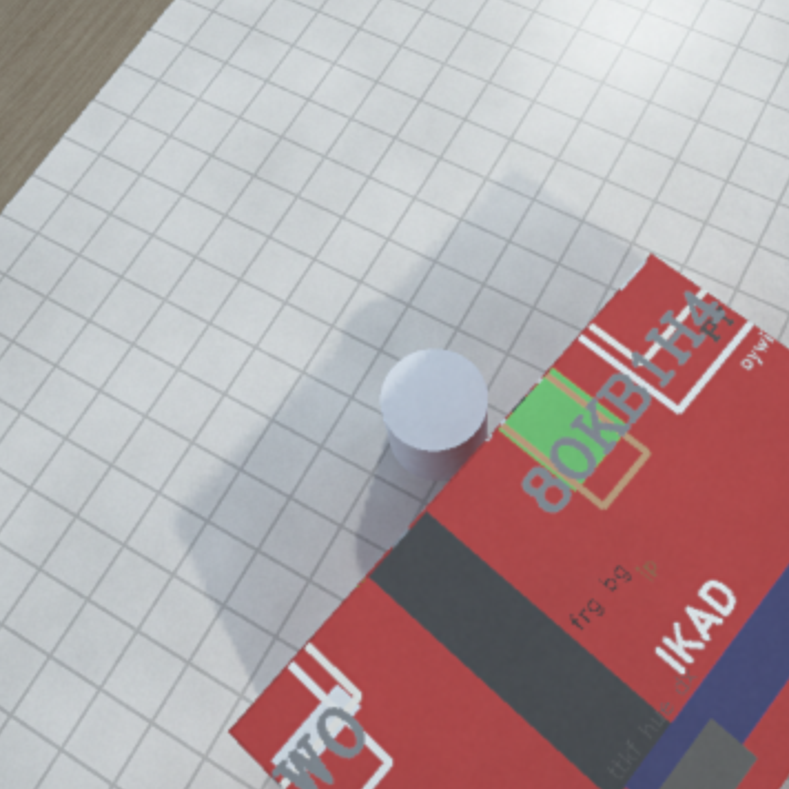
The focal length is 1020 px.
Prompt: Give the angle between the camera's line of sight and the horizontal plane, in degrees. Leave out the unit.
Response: 70

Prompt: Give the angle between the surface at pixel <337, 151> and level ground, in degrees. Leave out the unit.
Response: 0

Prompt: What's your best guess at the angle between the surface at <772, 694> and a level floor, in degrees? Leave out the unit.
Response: 0

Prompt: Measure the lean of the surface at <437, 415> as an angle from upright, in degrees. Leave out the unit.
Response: 90

